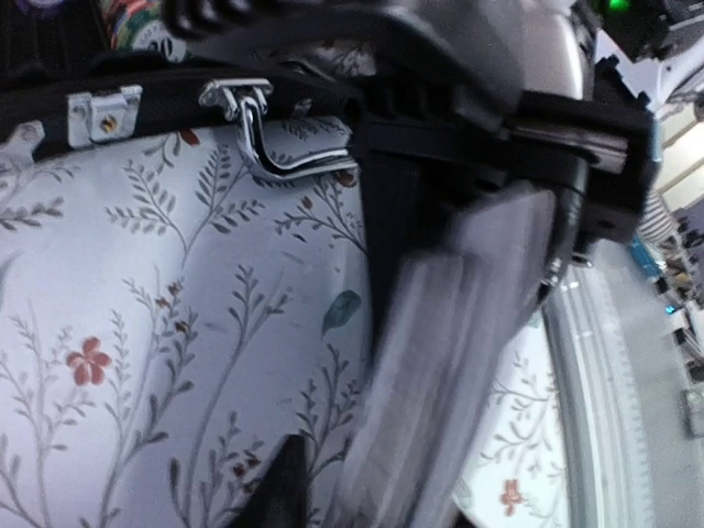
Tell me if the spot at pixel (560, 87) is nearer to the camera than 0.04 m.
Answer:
Nope.
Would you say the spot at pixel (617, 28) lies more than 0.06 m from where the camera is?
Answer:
Yep.
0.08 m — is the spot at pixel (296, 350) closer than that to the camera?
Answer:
Nope.
